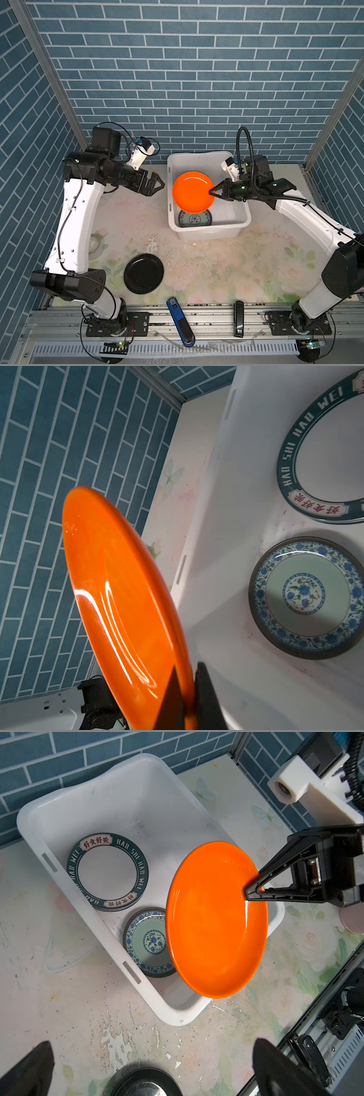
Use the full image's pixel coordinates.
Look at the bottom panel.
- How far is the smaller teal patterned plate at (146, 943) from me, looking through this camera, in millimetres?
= 450
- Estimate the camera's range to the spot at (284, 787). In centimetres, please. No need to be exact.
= 22
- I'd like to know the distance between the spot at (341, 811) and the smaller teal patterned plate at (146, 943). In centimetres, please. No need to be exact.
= 36
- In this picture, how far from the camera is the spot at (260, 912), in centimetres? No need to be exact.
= 26
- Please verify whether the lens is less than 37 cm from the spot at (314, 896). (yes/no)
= Yes.
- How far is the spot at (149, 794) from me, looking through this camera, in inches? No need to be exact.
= 19
